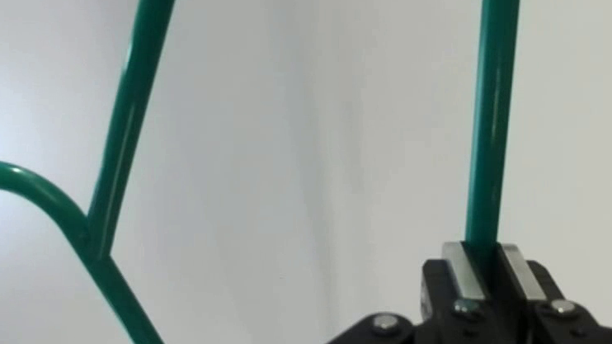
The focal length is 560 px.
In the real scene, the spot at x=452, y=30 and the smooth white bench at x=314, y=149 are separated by 12.8 centimetres, point to point.
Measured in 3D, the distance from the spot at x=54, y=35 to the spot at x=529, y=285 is 50.6 centimetres.
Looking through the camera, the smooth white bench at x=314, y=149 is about 40.6 centimetres away.
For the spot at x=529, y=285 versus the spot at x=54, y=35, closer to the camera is the spot at x=529, y=285.
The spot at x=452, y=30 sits 33.2 centimetres from the camera.
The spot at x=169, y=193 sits 50.0 centimetres from the camera.
